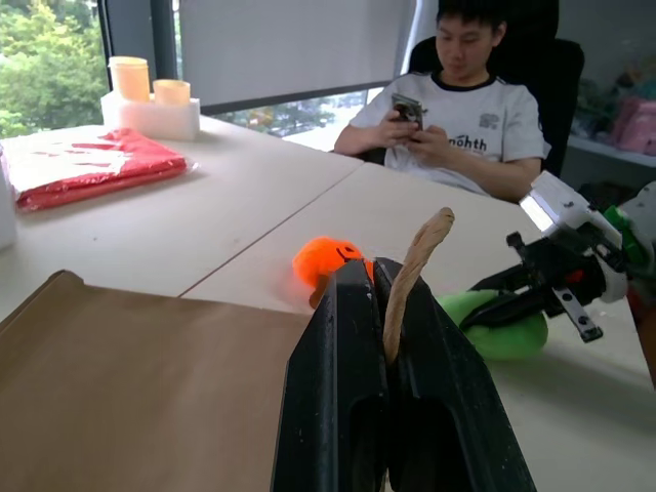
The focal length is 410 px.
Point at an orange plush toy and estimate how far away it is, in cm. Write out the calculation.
Position in the image: (322, 256)
Endpoints: (302, 279), (359, 250)
Apparent span = √((359 − 302)² + (279 − 250)²) = 64 px
Real span ≈ 5.7 cm
Depth = focal length × real span / apparent span = 410 × 5.7 / 64 = 36.5 cm
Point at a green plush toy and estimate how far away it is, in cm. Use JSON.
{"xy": [518, 340], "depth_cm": 31.4}
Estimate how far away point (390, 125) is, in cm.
98.2
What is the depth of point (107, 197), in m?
0.502
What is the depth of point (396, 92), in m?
1.072
